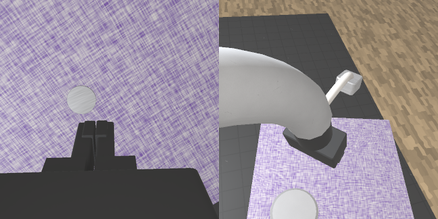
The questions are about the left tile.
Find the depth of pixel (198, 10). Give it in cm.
18.3

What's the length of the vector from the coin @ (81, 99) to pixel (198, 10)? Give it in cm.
12.7

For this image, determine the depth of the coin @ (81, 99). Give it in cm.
19.5

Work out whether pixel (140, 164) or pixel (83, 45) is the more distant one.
pixel (140, 164)

